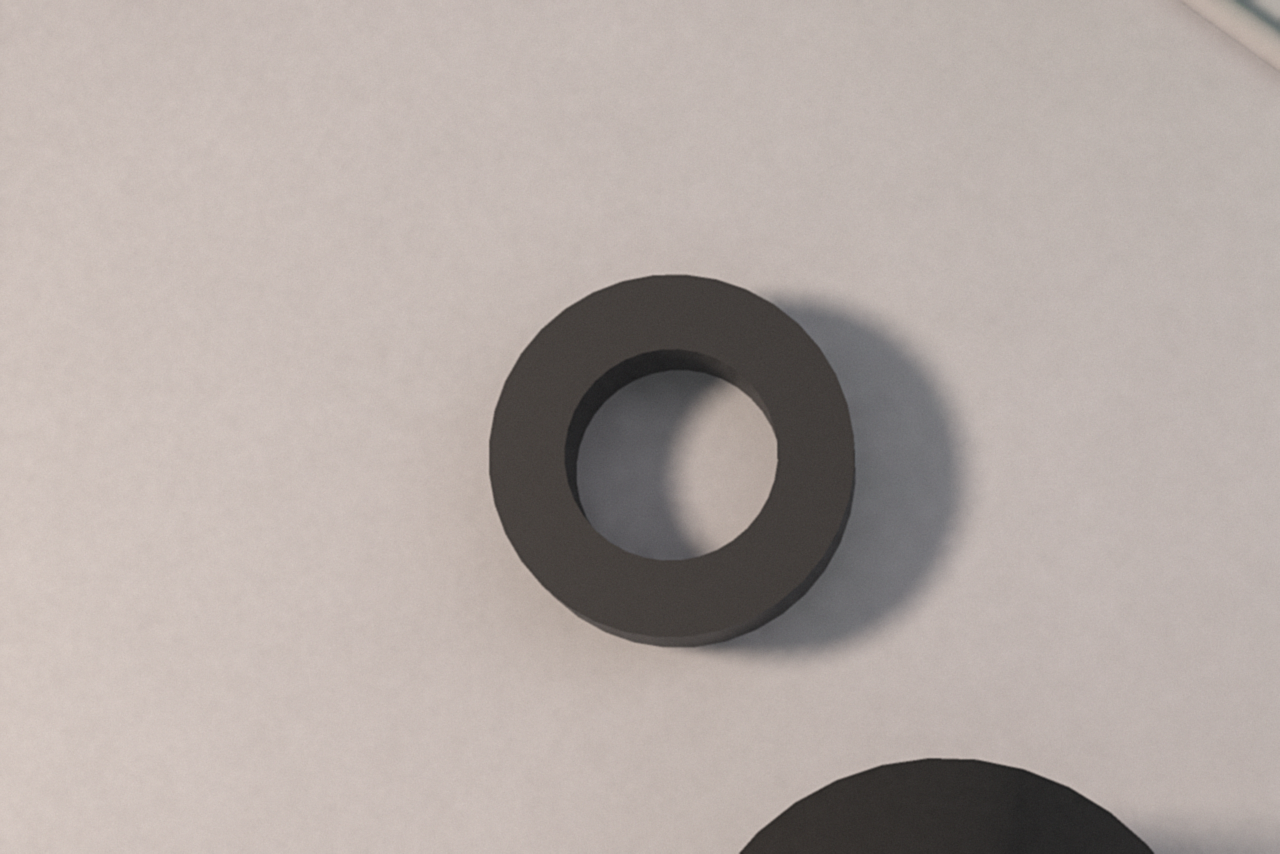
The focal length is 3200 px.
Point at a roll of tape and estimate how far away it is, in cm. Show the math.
Location: (624, 353)
Edge pixels: (666, 275), (677, 647)
Apparent size = √((677 − 666)² + (647 − 275)²) = 372 px
Physical size ≈ 5.6 cm
Distance = focal length × physical size / apparent size = 3200 × 5.6 / 372 = 48.2 cm
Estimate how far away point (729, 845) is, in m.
0.49
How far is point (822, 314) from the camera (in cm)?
49.9
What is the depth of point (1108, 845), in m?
0.34
